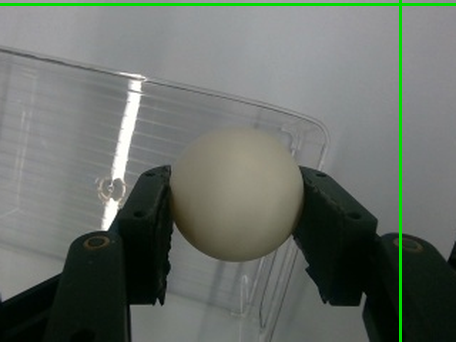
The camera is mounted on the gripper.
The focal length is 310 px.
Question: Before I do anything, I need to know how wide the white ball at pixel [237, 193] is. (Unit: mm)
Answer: ~38 millimetres

